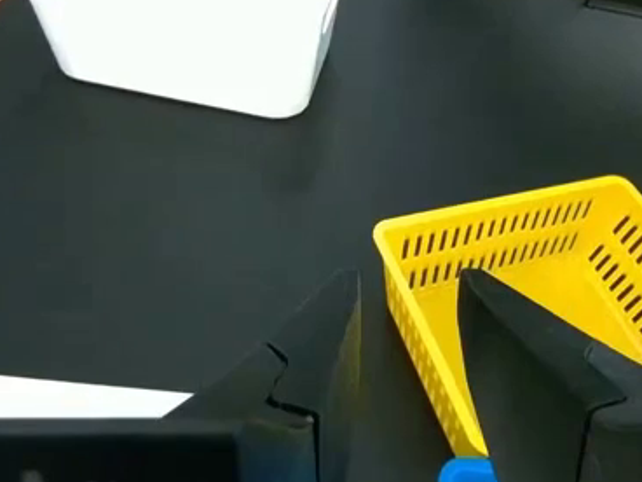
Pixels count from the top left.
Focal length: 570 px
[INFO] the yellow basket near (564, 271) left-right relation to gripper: Right
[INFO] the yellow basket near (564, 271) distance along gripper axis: 0.20 m
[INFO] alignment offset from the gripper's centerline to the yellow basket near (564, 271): 0.10 m right, 0.10 m down
